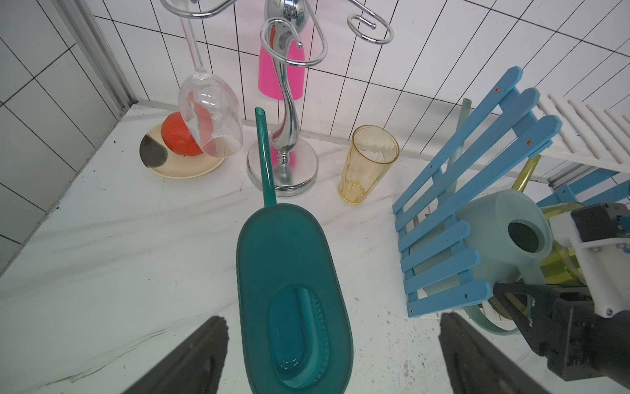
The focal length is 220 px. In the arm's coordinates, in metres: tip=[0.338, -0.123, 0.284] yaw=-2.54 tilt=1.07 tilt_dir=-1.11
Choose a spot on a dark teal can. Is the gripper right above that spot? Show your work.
Dark teal can: at (289, 273)
Going straight down, the gripper lands at: (274, 343)
Gap right in the picture: about -0.004 m
Gap up in the picture: about 0.045 m
Picture right, in the arm's axes = (cos(yaw), sin(yaw)) = (cos(-2.54), sin(-2.54)) = (-0.824, -0.566)
Picture up, in the arm's axes = (-sin(yaw), cos(yaw)) = (0.566, -0.824)
Move = gap right * picture right + gap up * picture up = -0.004 * (-0.824, -0.566) + 0.045 * (0.566, -0.824) = (0.029, -0.035) m
Target = tip + move = (0.338, -0.123) + (0.029, -0.035) = (0.367, -0.158) m
Length of the move = sqrt(0.029^2 + (-0.035)^2) = 0.045 m
Lined up (within 0.02 m)? 0.045 >= 0.02, so no
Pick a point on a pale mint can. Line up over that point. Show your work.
Pale mint can: at (494, 231)
Going straight down, the gripper lands at: (274, 343)
Gap right in the picture: about 0.237 m
Gap up in the picture: about 0.102 m
Picture right, in the arm's axes = (cos(yaw), sin(yaw)) = (cos(-2.54), sin(-2.54)) = (-0.824, -0.566)
Picture up, in the arm's axes = (-sin(yaw), cos(yaw)) = (0.566, -0.824)
Move = gap right * picture right + gap up * picture up = 0.237 * (-0.824, -0.566) + 0.102 * (0.566, -0.824) = (-0.138, -0.218) m
Target = tip + move = (0.338, -0.123) + (-0.138, -0.218) = (0.200, -0.341) m
Length of the move = sqrt((-0.138)^2 + (-0.218)^2) = 0.258 m
Lined up to begin with (within 0.02 m)? 0.258 >= 0.02, so no
